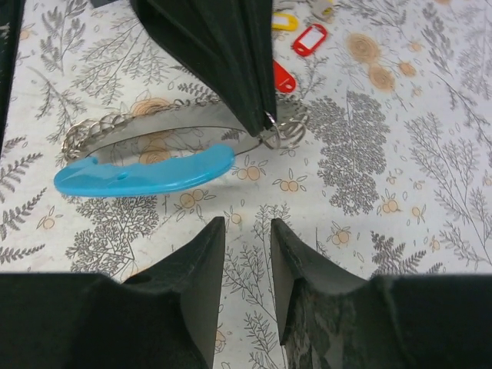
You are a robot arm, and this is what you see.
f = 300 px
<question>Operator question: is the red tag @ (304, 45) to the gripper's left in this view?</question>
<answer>No.</answer>
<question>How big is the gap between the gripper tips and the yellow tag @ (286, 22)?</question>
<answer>25.8 cm.</answer>
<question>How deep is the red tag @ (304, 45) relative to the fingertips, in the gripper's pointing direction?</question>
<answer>23.0 cm.</answer>
